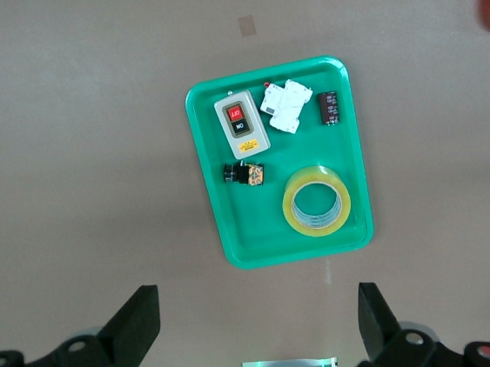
The green tray at <252, 233> — how wide is it in reality in m? Roughly is fine. Use a full sentence.

The breadth of the green tray at <252, 233> is about 0.27m.

